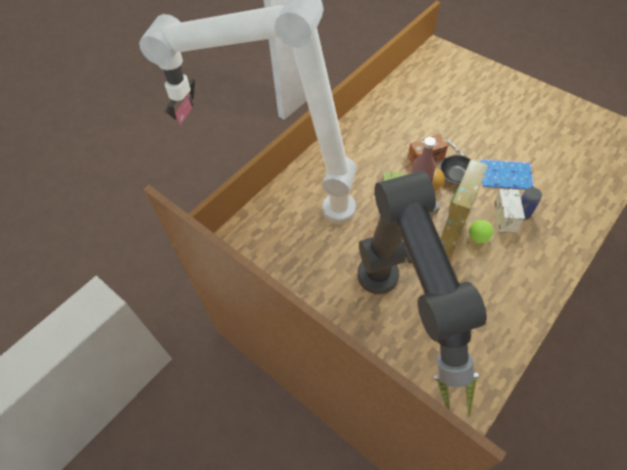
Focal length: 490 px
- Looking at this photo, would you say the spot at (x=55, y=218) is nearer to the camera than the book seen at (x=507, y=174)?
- No.
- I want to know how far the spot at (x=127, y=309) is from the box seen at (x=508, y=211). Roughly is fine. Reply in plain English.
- The distance is about 1.3 m.
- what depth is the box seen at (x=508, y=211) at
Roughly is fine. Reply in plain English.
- Somewhere near 1.6 m.
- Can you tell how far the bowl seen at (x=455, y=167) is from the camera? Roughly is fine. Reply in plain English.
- Maybe 1.8 m.
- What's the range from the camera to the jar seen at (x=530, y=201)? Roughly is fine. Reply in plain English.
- Depth: 1.6 m.
